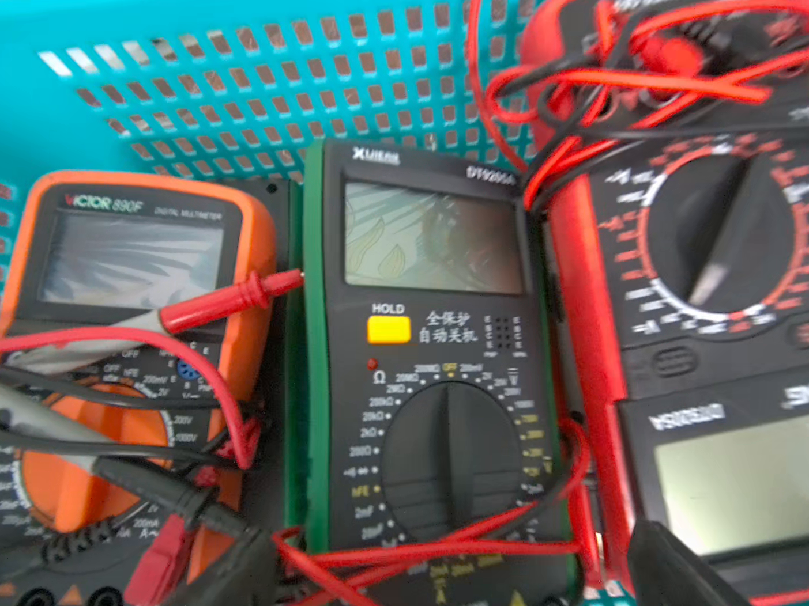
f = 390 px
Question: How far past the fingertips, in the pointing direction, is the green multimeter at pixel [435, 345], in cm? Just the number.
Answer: 4.2

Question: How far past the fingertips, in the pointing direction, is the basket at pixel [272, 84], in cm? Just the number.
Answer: 12.5

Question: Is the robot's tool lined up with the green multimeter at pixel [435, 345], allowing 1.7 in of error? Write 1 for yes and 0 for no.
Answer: 1

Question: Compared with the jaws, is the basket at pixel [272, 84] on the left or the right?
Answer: left

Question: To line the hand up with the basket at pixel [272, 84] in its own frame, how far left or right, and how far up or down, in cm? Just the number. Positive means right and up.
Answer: (-7.6, 9.7)

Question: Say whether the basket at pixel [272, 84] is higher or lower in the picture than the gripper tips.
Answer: higher

